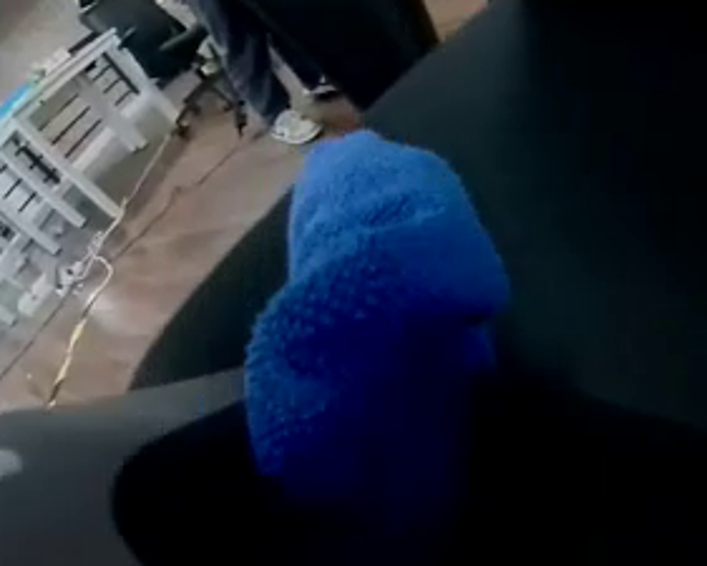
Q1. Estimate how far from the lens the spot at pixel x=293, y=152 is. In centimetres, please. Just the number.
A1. 136.5

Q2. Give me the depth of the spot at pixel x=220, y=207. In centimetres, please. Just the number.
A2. 140.2

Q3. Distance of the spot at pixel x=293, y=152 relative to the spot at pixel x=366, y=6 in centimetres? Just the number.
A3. 124.9

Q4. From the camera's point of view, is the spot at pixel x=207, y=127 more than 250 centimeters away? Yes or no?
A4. no

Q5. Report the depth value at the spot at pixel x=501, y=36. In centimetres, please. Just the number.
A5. 17.8

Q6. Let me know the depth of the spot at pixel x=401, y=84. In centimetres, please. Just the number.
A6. 19.4

